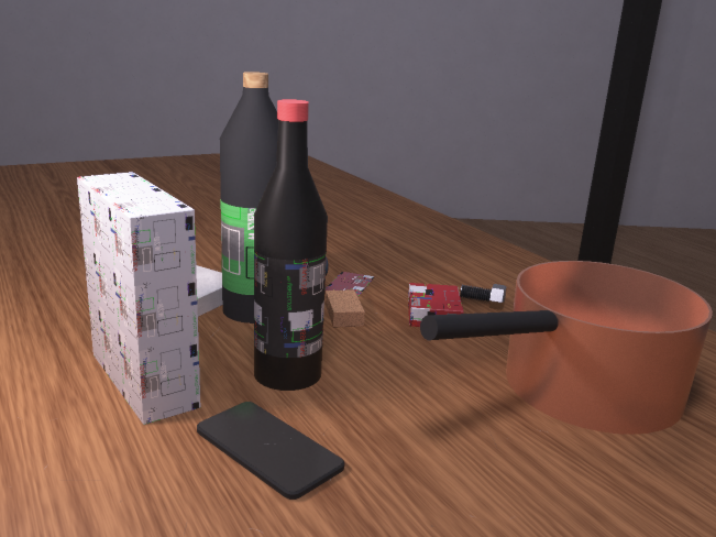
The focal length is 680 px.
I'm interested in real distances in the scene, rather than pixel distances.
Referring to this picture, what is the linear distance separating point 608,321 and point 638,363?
0.193 meters

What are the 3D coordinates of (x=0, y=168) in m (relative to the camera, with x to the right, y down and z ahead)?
(-0.840, -0.234, 1.592)

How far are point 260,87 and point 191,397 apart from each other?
14.65 inches

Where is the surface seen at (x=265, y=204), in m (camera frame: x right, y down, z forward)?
(-0.092, -0.064, 0.681)

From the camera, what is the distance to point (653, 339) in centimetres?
65.3

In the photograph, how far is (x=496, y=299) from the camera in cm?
96.1

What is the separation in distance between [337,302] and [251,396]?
0.748 ft

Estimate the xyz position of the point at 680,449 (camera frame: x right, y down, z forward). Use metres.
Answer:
(0.316, 0.178, 0.674)

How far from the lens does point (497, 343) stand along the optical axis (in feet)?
2.856

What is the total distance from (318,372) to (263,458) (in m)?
0.160

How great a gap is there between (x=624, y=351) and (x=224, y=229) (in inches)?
19.16

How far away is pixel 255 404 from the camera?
2.269 ft

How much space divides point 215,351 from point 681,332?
505 mm

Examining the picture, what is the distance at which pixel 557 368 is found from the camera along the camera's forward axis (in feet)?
2.286

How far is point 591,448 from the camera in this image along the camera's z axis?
2.189 ft

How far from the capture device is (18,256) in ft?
3.493

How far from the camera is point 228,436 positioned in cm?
63.8

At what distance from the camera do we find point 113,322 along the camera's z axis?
2.254ft
